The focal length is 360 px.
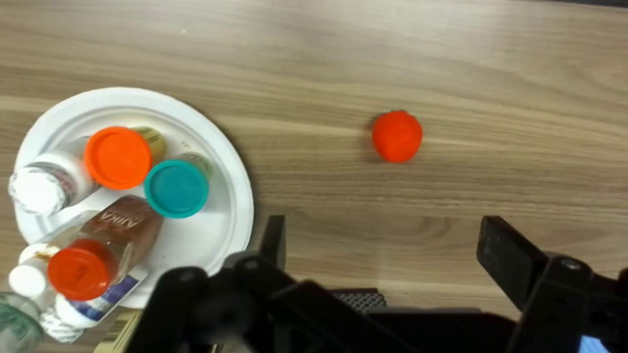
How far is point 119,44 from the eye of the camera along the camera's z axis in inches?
12.58

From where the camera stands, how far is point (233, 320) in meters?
0.113

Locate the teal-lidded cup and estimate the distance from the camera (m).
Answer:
(176, 189), 0.301 m

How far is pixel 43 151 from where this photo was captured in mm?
324

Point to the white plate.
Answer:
(244, 196)

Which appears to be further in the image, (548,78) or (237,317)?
(548,78)

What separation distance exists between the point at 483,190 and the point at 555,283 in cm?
28.5

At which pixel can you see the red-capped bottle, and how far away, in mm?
(108, 245), 273 mm

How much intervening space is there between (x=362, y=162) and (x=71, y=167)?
0.804 feet

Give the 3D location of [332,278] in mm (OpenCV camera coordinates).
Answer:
(19, 109, 390)

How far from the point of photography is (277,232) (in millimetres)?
137

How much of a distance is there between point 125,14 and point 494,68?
32.9 centimetres

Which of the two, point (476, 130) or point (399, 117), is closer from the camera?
point (399, 117)

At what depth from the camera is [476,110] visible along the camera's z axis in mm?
341

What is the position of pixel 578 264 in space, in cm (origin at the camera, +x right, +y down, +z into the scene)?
(8.4, 2.8, 11.4)

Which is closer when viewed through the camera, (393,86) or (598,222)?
(393,86)

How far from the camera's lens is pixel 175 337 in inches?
3.28

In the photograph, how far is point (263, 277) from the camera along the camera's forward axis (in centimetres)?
10.7

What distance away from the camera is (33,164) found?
26.7 centimetres

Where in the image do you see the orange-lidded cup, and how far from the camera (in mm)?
(118,158), 293 mm

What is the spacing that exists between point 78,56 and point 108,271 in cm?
19.3
